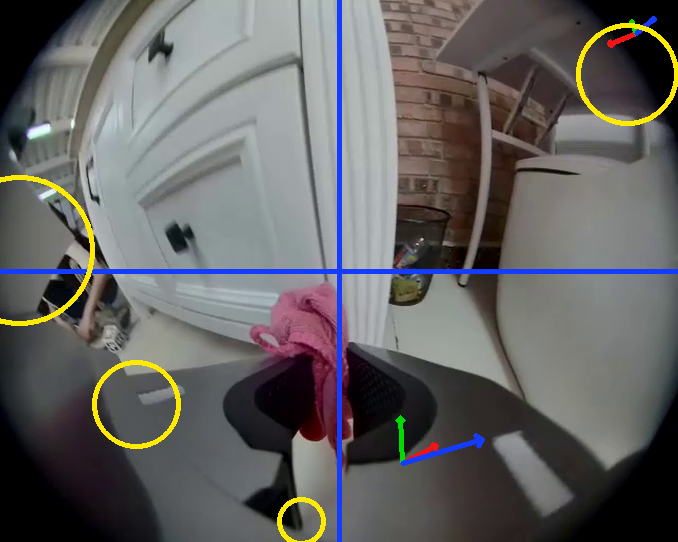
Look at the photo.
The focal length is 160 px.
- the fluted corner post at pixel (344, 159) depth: 82 mm
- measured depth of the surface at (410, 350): 405 mm
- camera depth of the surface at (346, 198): 94 mm
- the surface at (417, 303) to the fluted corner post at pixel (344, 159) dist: 558 mm
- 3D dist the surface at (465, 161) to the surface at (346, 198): 632 mm
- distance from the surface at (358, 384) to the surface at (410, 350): 401 mm
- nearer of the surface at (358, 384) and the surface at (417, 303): the surface at (358, 384)
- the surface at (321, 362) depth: 95 mm
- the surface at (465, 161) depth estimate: 406 mm
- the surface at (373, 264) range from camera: 115 mm
